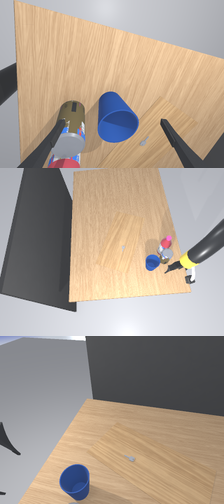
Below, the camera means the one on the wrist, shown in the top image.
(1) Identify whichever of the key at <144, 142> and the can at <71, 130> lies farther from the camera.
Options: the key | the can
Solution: the key
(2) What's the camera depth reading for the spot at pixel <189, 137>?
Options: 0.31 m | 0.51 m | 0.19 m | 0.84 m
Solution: 0.51 m
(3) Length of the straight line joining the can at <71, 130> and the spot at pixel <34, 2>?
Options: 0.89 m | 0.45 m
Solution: 0.89 m
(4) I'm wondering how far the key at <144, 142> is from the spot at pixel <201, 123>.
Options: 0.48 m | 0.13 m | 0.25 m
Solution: 0.25 m
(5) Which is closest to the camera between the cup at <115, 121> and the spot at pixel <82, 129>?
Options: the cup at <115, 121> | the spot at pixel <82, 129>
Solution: the spot at pixel <82, 129>
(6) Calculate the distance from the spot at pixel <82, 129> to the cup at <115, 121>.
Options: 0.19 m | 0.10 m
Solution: 0.10 m
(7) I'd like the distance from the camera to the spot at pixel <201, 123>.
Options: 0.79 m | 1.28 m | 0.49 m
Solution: 0.49 m
